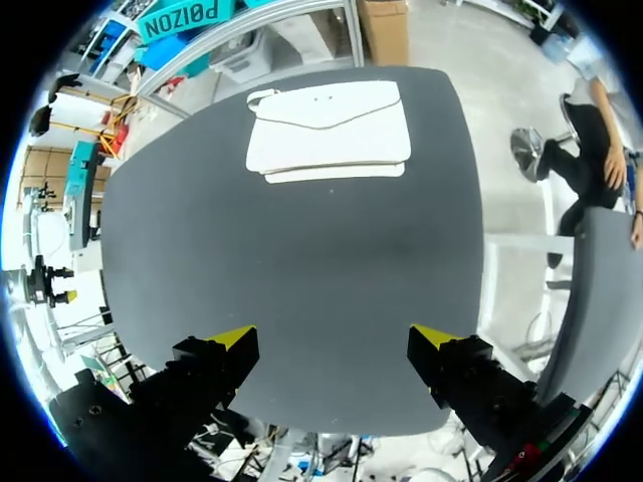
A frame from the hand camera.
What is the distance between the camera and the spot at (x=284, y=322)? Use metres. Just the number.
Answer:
0.310
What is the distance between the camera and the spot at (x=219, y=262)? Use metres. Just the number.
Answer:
0.328
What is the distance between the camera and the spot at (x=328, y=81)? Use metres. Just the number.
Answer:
0.273
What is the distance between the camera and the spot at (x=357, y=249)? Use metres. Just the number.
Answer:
0.282
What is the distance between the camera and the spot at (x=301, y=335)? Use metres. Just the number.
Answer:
0.306
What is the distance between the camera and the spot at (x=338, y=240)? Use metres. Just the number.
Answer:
0.286
